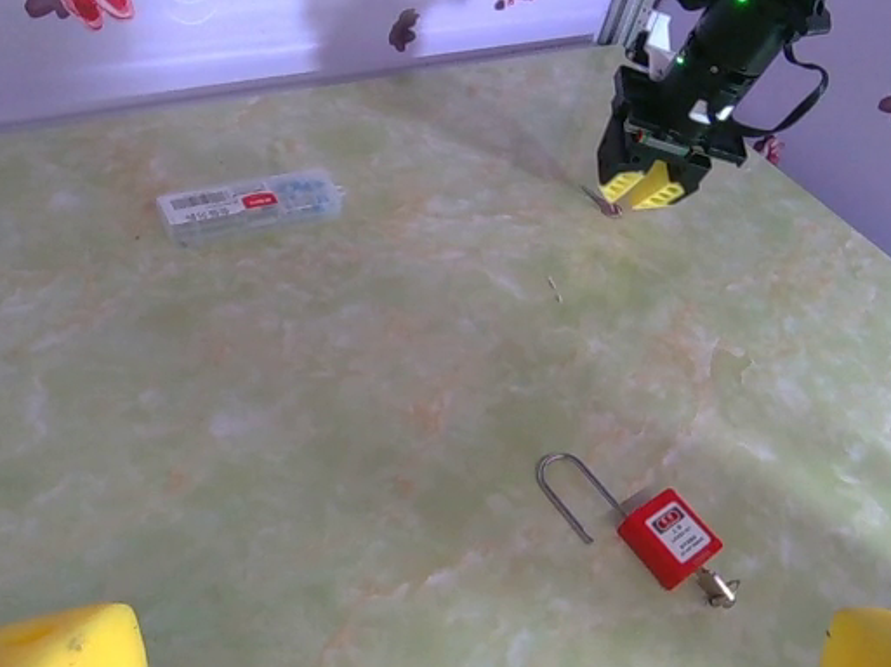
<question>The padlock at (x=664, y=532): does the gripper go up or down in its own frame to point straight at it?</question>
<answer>down</answer>
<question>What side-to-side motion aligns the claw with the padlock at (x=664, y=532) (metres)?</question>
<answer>right 0.103 metres</answer>
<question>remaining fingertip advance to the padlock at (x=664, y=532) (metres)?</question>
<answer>about 0.230 metres</answer>
